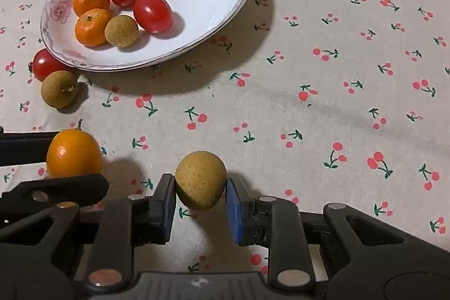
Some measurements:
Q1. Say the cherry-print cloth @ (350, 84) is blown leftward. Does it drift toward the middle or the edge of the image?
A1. The middle

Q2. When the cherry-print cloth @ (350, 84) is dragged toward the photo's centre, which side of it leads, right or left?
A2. Left

